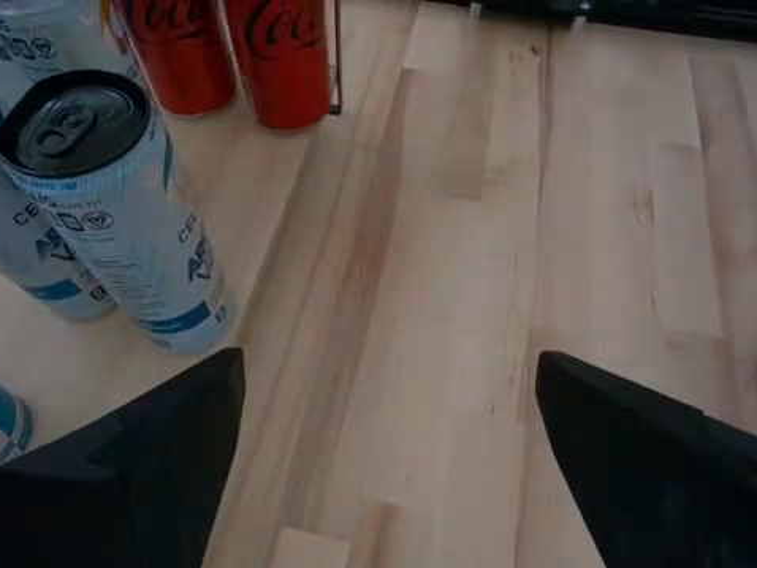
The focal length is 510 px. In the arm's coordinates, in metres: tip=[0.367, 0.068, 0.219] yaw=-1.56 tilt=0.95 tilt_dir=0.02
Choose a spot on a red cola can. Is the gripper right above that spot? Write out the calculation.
Red cola can: pixel (279, 30)
Where the gripper would land: (383, 543)
Gap right in the picture ≈ -0.064 m
Gap up in the picture ≈ 0.282 m
Picture right, in the arm's axes = (cos(yaw), sin(yaw)) = (cos(-1.56), sin(-1.56)) = (0.011, -1.000)
Picture up, in the arm's axes = (-sin(yaw), cos(yaw)) = (1.000, 0.011)
Move = gap right × picture right + gap up × picture up = -0.064 × (0.011, -1.000) + 0.282 × (1.000, 0.011) = (0.281, 0.067) m
New position = tip + move = (0.367, 0.068) + (0.281, 0.067) = (0.648, 0.135) m
Distance to move = √(0.281² + 0.067²) = 0.289 m
Lined up (within 0.02 m)? 0.289 ≥ 0.02, so no
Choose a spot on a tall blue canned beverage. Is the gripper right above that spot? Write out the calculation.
Tall blue canned beverage: pixel (81, 140)
Where the gripper would land: (383, 543)
Gap right in the picture ≈ -0.108 m
Gap up in the picture ≈ 0.098 m
Picture right, in the arm's axes = (cos(yaw), sin(yaw)) = (cos(-1.56), sin(-1.56)) = (0.011, -1.000)
Picture up, in the arm's axes = (-sin(yaw), cos(yaw)) = (1.000, 0.011)
Move = gap right × picture right + gap up × picture up = -0.108 × (0.011, -1.000) + 0.098 × (1.000, 0.011) = (0.097, 0.109) m
New position = tip + move = (0.367, 0.068) + (0.097, 0.109) = (0.464, 0.177) m
Distance to move = √(0.097² + 0.109²) = 0.146 m
Lined up (within 0.02 m)? 0.146 ≥ 0.02, so no
